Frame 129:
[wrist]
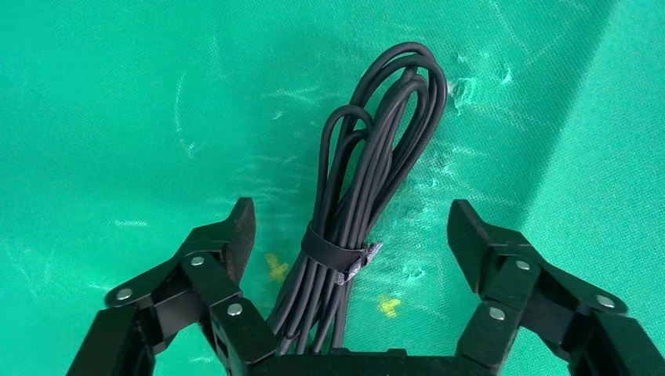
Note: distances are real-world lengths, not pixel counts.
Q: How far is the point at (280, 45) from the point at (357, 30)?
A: 3.8 cm
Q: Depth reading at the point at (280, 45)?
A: 16.6 cm
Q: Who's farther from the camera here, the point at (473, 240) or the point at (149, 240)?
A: the point at (149, 240)
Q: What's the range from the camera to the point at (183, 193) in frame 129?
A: 18.3 cm
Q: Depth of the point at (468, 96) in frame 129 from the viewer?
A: 16.3 cm
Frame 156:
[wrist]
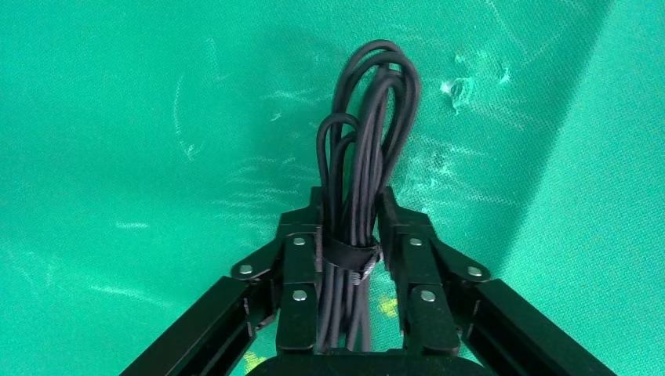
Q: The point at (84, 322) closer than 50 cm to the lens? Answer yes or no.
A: yes
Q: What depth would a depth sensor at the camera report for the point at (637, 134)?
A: 16.0 cm
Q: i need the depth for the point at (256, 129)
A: 17.4 cm
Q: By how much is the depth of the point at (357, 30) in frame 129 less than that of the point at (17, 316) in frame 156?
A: 4.4 cm
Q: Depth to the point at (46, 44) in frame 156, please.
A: 17.6 cm
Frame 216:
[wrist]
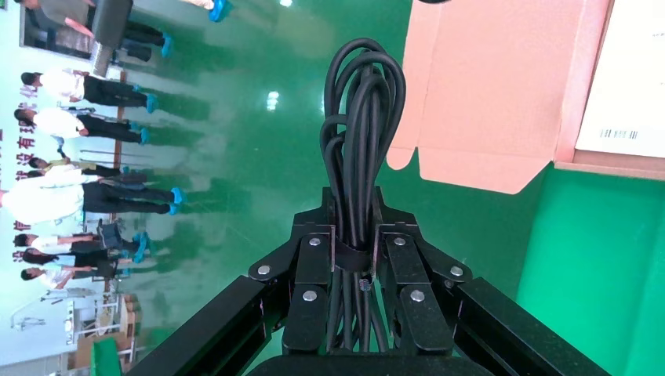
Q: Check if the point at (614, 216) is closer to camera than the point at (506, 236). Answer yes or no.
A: yes
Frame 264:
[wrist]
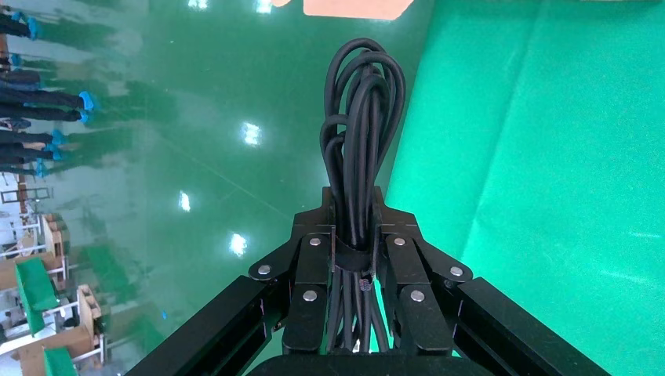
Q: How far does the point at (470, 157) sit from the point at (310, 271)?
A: 31.9 cm
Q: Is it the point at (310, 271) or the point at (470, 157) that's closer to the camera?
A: the point at (310, 271)
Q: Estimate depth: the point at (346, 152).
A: 14.2 cm
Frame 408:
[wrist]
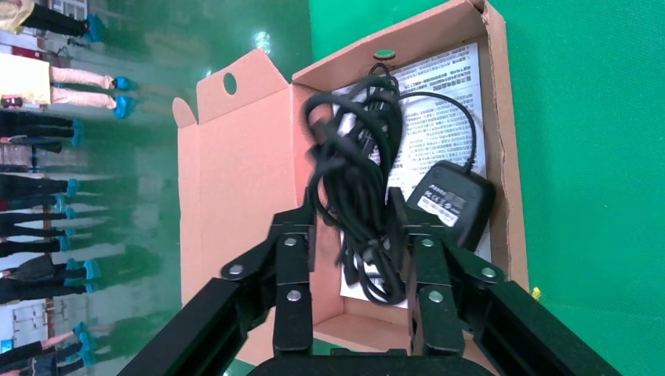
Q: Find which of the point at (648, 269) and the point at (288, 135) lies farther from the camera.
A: the point at (288, 135)
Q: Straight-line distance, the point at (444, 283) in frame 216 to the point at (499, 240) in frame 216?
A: 39.3 cm
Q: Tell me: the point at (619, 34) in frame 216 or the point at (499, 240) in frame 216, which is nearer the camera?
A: the point at (619, 34) in frame 216
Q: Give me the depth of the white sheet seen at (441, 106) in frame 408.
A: 26.7 cm
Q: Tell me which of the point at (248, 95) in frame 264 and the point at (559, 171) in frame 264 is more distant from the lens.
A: the point at (248, 95) in frame 264
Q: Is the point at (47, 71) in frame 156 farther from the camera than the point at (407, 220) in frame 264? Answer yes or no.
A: yes
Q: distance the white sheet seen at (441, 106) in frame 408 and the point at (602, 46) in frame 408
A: 10.2 cm
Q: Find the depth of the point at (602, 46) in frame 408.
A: 19.9 cm
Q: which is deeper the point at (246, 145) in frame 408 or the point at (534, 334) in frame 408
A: the point at (246, 145) in frame 408
